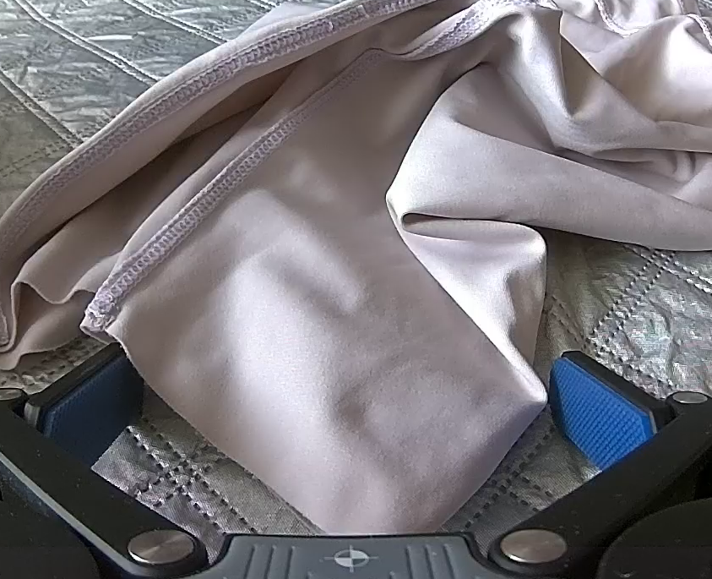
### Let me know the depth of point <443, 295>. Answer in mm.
It's roughly 135 mm from the lens.

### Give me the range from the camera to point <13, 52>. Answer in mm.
Somewhere near 247 mm.

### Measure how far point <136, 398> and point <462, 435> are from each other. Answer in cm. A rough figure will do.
8 cm or so.

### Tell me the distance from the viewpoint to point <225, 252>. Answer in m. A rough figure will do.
About 0.13 m from the camera.

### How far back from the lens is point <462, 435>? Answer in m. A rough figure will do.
Approximately 0.12 m.

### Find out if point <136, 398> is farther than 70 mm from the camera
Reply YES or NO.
YES

